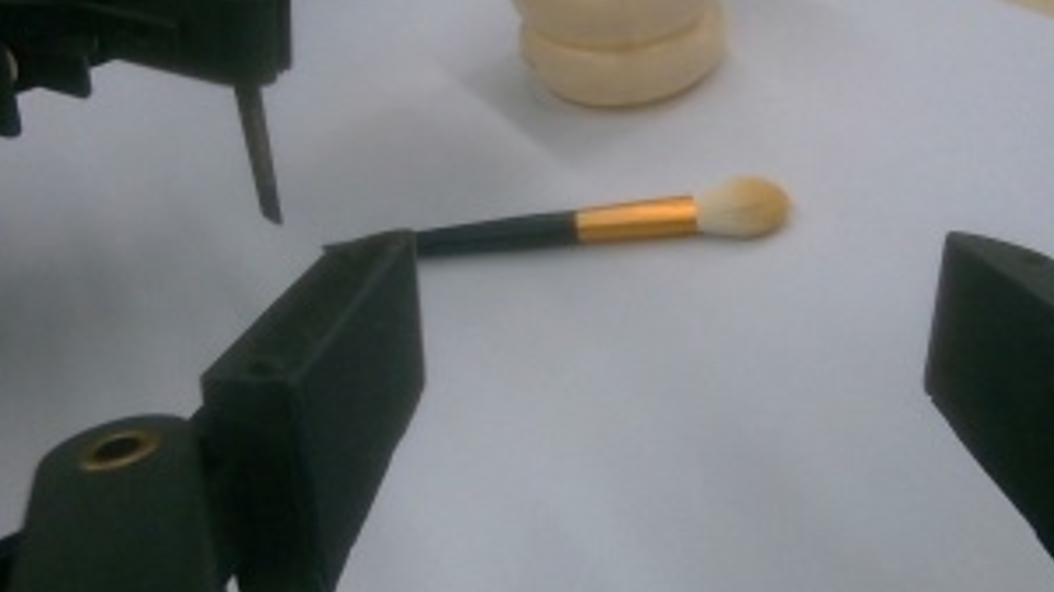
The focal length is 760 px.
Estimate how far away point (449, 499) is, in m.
0.225
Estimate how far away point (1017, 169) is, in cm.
30.1
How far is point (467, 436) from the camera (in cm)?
24.1
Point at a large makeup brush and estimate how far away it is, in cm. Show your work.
Location: (737, 211)
Opposite edges: (476, 222), (791, 204)
Size in the image = sqrt((791 - 476)^2 + (222 - 204)^2) = 316 px
True size: about 12.1 cm
Distance = focal length * true size / size in the image = 760 * 12.1 / 316 = 29.1 cm
